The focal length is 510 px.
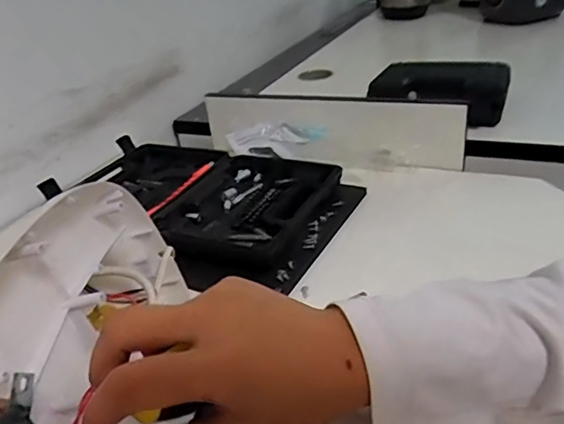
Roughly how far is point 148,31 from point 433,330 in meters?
0.756

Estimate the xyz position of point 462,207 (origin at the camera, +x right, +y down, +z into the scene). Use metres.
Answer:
(0.255, -0.006, 0.719)

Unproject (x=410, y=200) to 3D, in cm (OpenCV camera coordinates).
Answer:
(18.6, -1.6, 73.7)

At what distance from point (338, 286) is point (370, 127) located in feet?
0.969

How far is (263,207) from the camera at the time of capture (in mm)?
587

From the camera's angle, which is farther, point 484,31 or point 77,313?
point 484,31

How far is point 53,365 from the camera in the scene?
0.964 feet

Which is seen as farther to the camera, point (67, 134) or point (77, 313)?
point (67, 134)

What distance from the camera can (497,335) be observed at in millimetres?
267

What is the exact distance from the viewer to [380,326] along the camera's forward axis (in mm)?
255

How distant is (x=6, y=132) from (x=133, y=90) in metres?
0.264

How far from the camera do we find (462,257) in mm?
785

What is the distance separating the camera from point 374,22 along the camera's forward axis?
1569 mm

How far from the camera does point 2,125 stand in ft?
2.170

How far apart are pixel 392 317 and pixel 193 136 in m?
0.770

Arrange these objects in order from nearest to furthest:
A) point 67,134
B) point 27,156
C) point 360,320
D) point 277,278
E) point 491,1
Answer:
point 360,320 < point 277,278 < point 27,156 < point 67,134 < point 491,1

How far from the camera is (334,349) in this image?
0.242 m

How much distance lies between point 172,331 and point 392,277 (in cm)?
67.3

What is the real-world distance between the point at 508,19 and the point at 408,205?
852 mm

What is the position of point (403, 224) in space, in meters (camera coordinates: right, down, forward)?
(0.185, 0.019, 0.775)

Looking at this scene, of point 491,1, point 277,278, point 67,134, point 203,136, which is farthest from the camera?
point 491,1

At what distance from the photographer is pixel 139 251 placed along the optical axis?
0.387m

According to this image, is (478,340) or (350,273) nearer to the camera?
(478,340)
